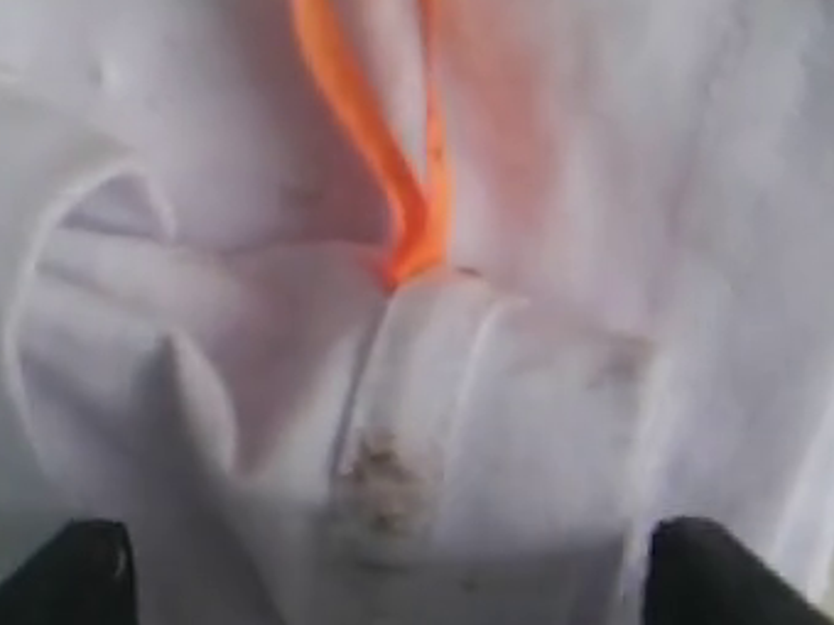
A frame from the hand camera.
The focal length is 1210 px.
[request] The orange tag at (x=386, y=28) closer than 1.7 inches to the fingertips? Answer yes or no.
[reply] no
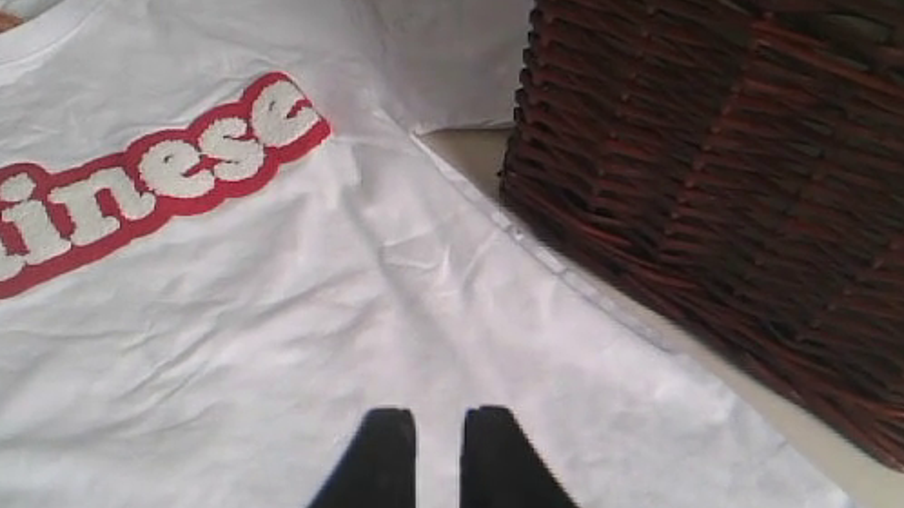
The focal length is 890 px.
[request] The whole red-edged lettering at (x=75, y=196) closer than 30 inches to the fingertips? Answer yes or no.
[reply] yes
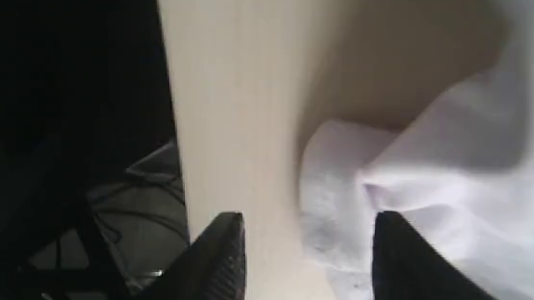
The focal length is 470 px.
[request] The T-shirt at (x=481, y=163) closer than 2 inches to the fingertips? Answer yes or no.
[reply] no
